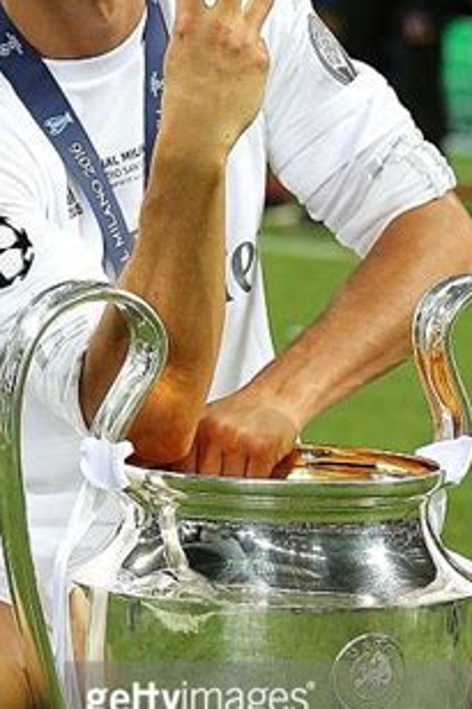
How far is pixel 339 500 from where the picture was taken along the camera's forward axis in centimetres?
292

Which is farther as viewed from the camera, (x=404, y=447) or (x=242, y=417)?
(x=404, y=447)

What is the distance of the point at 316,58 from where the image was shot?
361 cm

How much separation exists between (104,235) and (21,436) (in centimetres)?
32

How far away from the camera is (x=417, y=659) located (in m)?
2.94

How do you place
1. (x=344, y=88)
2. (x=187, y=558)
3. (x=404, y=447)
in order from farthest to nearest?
(x=404, y=447), (x=344, y=88), (x=187, y=558)

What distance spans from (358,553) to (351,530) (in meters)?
0.02

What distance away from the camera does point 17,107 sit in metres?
3.43

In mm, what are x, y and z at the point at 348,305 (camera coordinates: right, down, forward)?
(124, -54, 3426)

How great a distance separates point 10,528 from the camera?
2.98 metres

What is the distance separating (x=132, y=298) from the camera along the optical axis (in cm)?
293

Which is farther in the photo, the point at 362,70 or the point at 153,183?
the point at 362,70

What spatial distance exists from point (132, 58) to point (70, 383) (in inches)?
21.2

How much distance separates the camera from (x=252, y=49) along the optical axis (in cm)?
302

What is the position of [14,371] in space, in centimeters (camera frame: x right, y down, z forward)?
(-21, 2, 293)

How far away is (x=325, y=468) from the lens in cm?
318

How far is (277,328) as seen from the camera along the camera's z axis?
9714 millimetres

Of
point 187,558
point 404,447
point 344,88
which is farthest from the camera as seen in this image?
point 404,447

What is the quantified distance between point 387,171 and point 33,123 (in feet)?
1.40

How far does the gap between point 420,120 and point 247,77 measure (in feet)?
32.8

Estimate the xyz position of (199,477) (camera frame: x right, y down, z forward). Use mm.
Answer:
(-35, 116, 2925)

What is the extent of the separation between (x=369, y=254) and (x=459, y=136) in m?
14.7
